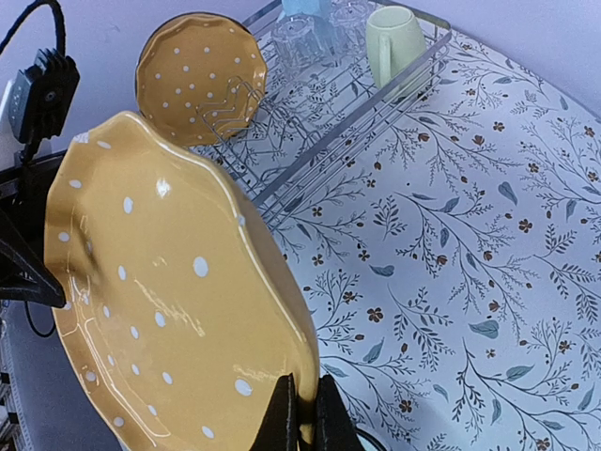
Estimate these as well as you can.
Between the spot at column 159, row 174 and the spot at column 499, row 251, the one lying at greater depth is the spot at column 499, row 251.
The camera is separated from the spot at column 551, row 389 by 228mm.
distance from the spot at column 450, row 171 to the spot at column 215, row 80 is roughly 350mm
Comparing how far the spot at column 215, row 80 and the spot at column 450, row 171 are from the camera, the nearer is the spot at column 450, row 171.
